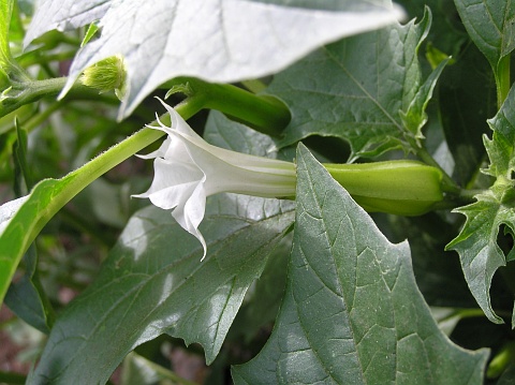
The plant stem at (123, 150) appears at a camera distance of 0.257 m.
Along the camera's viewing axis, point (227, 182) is 0.260 m out.
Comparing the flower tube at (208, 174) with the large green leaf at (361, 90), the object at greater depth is the large green leaf.
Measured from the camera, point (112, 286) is 0.299 m away.
